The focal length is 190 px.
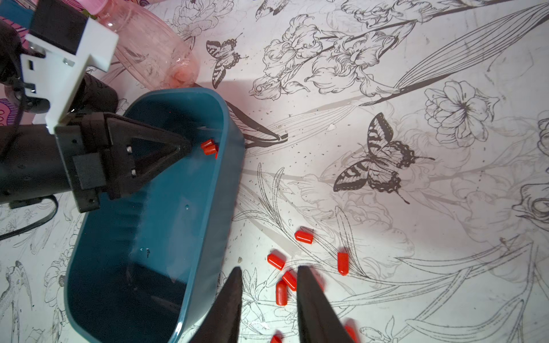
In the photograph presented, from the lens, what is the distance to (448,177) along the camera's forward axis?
17.2cm

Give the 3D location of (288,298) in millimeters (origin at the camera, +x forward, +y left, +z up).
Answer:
(190, -19, -120)

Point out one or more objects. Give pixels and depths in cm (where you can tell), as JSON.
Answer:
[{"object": "scattered caps", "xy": [289, 280], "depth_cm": 18.8}, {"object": "clear pink bottle", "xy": [155, 51]}]

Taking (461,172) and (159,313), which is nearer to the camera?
(461,172)

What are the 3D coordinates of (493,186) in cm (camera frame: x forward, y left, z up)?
(16.1, -18.7, -1.5)

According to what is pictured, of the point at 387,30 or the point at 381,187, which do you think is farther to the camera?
the point at 387,30

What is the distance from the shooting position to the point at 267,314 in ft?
0.634

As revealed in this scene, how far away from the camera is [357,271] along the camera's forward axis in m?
0.177

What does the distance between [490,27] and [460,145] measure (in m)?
0.121

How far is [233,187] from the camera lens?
0.213 metres

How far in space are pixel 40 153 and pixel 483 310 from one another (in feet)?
1.123

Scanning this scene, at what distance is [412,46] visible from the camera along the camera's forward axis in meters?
0.212

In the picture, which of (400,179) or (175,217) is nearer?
(400,179)

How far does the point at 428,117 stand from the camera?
190 millimetres

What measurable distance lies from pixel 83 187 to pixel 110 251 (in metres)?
0.134

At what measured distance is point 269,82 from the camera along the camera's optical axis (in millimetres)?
264

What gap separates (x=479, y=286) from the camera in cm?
14.9

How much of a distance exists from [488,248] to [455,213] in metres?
0.030
